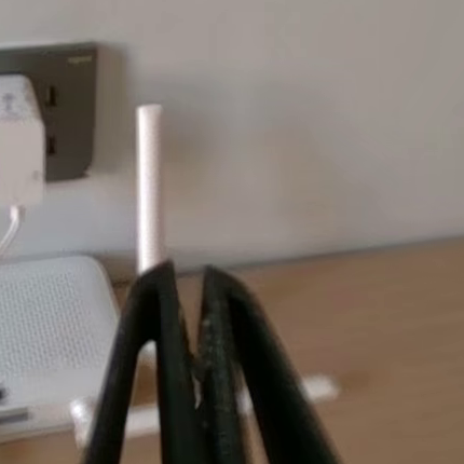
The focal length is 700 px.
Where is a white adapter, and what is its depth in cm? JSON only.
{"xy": [13, 126], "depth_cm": 34.8}
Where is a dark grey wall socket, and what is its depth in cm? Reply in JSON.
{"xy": [56, 67], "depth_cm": 37.9}
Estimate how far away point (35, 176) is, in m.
0.37
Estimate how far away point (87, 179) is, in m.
0.45
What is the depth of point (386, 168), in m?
0.51
